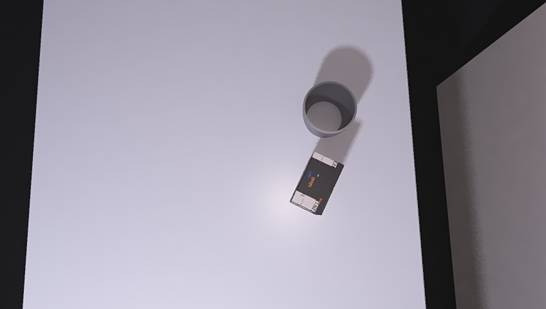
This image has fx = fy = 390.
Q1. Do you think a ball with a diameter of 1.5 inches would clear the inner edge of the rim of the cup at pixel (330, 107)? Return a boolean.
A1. true

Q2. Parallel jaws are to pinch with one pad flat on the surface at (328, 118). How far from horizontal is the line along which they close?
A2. 90°

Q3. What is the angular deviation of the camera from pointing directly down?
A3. 8°

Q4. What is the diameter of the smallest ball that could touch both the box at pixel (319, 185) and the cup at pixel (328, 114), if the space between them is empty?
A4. 1.3 inches

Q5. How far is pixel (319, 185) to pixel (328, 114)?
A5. 6.0 inches

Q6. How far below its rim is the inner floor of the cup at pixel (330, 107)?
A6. 2.9 inches

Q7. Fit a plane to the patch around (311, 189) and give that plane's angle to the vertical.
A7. 90°

